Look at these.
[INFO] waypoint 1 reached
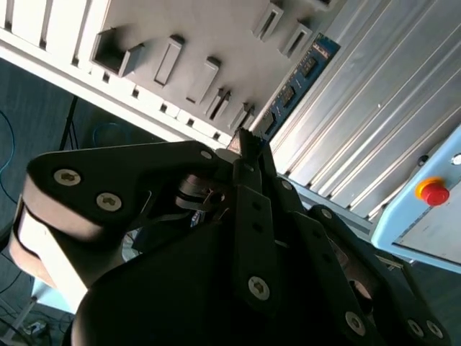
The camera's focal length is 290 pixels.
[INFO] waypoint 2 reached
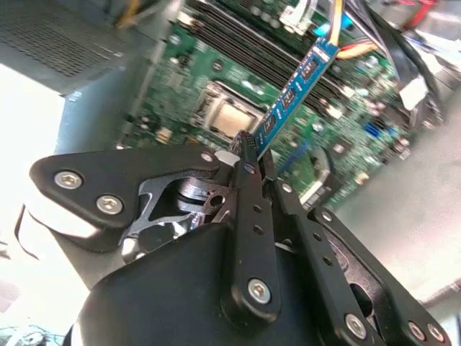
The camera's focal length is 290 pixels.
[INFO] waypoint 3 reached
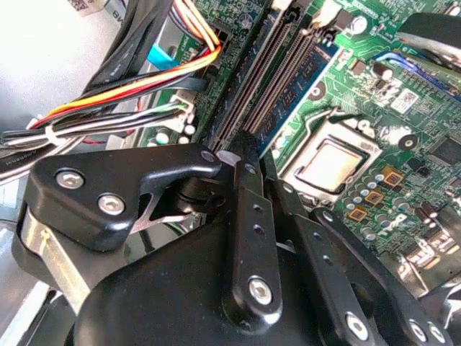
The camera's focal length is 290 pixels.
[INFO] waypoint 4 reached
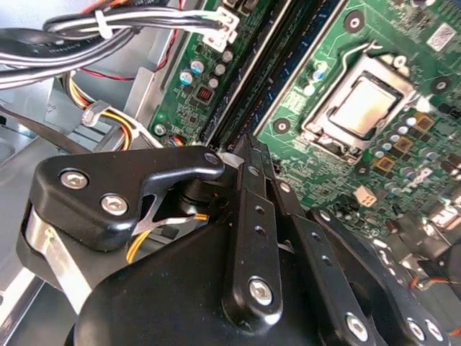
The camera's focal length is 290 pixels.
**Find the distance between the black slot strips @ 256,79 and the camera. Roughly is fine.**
18 cm

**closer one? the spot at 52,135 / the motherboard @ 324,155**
the spot at 52,135

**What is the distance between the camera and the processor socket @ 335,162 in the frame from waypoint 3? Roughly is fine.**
19 cm

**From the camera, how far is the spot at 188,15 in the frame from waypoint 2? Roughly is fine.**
23 cm

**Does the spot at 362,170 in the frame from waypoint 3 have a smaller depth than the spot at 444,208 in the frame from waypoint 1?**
yes

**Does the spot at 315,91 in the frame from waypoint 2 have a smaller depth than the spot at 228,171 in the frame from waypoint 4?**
no

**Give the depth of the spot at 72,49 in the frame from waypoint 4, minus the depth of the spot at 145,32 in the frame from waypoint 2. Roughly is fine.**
-14 cm

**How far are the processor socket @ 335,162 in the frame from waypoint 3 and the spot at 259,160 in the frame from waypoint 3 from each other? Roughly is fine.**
7 cm

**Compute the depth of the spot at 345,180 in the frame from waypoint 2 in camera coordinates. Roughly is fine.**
31 cm

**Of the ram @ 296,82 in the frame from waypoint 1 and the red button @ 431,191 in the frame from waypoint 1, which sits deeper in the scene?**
the red button

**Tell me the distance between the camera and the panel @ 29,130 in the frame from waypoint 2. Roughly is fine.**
15 cm

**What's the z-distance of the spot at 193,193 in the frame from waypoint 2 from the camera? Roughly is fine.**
11 cm

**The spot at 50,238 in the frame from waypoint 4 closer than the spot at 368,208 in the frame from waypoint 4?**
yes

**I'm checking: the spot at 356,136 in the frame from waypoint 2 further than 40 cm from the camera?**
no

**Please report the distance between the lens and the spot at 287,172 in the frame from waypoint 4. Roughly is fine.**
22 cm

